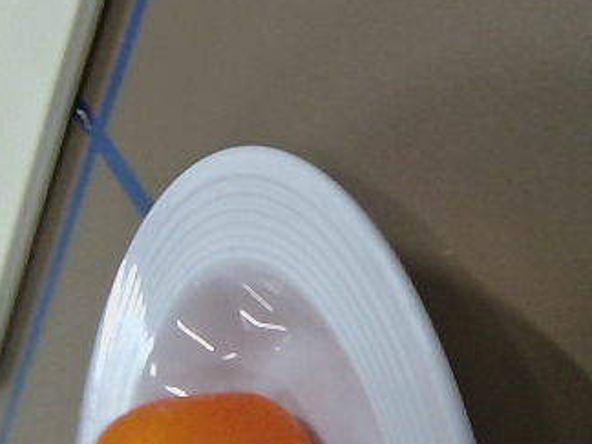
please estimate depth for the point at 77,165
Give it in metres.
I'd say 0.362 metres.
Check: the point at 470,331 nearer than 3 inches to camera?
No.
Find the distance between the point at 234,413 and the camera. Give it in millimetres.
204 millimetres.
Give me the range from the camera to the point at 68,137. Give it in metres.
Approximately 0.371 metres.
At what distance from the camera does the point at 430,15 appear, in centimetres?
Its depth is about 20.5 centimetres.
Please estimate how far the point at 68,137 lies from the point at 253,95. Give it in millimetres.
Estimated: 135 millimetres.
